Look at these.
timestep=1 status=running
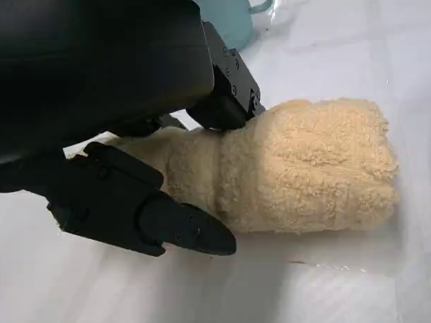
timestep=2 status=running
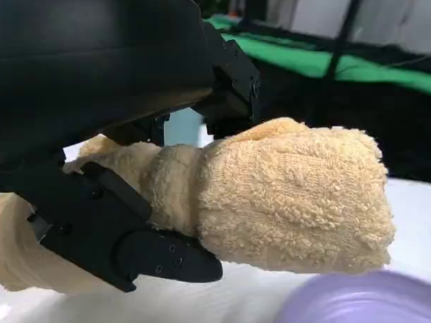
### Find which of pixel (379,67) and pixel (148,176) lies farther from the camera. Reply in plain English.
Between pixel (379,67) and pixel (148,176), the object deeper in the scene is pixel (379,67).

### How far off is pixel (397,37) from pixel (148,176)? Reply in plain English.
The distance separating pixel (148,176) and pixel (397,37) is roughly 1266 mm.

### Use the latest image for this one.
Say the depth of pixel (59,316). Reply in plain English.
The depth of pixel (59,316) is 182 mm.

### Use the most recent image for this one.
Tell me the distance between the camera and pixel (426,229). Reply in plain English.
The picture puts pixel (426,229) at a depth of 316 mm.

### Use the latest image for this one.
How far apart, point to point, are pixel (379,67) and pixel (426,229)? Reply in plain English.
The real-world distance between pixel (379,67) and pixel (426,229) is approximately 516 mm.

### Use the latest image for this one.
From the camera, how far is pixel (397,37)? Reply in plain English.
The range from the camera to pixel (397,37) is 1033 mm.

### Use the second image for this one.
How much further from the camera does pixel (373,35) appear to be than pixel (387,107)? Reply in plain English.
The offset in depth of pixel (373,35) relative to pixel (387,107) is 380 mm.

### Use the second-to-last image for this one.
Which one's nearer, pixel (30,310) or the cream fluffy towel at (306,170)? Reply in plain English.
Measured from the camera, the closer of pixel (30,310) and the cream fluffy towel at (306,170) is the cream fluffy towel at (306,170).

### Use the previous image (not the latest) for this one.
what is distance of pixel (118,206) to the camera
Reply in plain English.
Looking through the camera, pixel (118,206) is about 86 mm away.

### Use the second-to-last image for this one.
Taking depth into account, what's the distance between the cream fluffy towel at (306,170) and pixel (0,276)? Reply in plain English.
Measured point to point, the cream fluffy towel at (306,170) and pixel (0,276) are 261 mm apart.

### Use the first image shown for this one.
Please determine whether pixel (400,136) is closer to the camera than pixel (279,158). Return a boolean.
false

